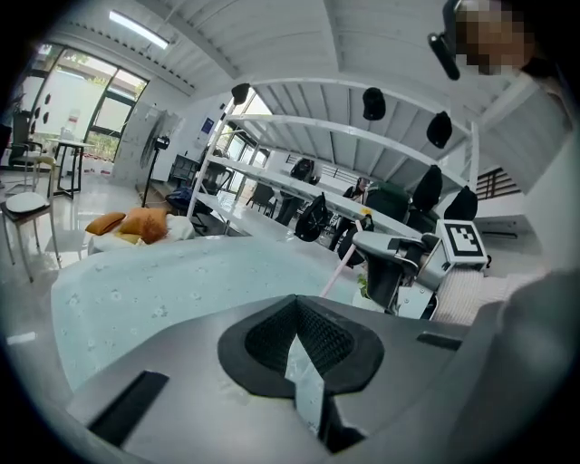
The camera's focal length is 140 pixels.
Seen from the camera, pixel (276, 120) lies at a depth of 0.81 m.
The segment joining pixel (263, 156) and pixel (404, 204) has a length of 5.96 m.
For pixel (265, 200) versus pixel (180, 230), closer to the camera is pixel (180, 230).
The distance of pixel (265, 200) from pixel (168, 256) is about 2.55 m.
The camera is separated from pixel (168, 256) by 0.27 m.
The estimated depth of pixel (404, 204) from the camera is 0.69 m.
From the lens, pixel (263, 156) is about 5.43 m away.
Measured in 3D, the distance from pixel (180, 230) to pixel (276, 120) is 1.11 m.
